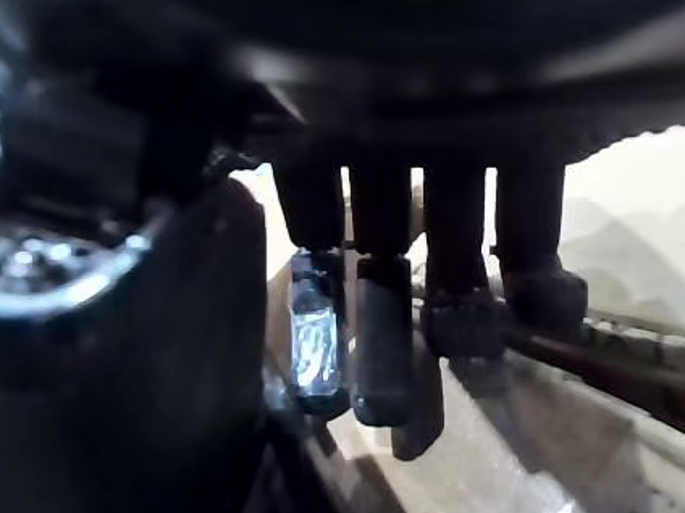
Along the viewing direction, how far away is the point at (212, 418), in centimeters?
It's about 6.7 cm away.
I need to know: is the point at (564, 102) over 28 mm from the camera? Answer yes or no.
yes
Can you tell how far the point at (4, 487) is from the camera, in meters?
Somewhere near 0.052 m.
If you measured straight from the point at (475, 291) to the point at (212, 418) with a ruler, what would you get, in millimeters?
approx 56 mm
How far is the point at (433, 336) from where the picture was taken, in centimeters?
Somewhere near 9.7 cm.
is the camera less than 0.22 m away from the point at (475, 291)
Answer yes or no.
yes
